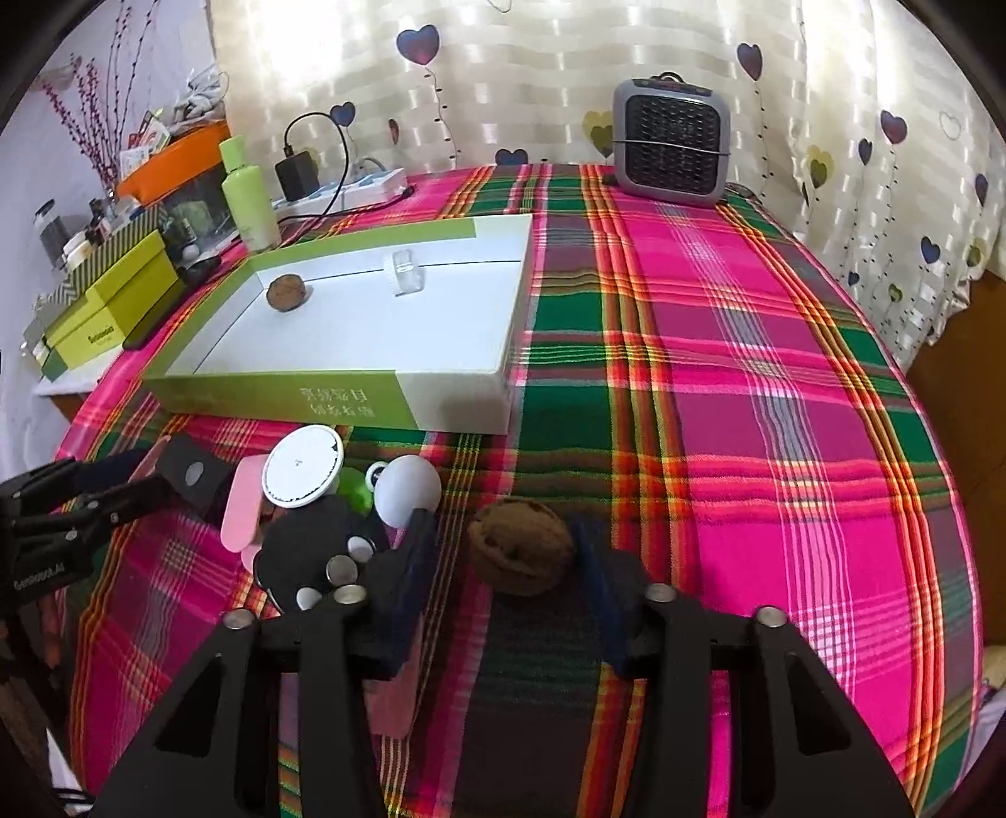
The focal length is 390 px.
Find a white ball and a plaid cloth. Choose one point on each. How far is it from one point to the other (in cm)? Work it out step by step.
White ball: at (410, 491), depth ≈ 12.3 cm
Plaid cloth: at (755, 378), depth ≈ 15.9 cm
Offset across the image ≈ 16.0 cm
Depth offset = 15.9 − 12.3 = 3.6 cm
Straight-line distance = √(offset across the image² + depth offset²) = √(16.0² + 3.6²) = 16.4 cm
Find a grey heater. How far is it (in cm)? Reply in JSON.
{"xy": [673, 151], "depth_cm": 27.4}
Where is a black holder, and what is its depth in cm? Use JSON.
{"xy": [315, 554], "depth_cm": 10.6}
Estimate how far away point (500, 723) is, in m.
0.088
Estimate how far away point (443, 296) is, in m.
0.226
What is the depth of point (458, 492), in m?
0.141
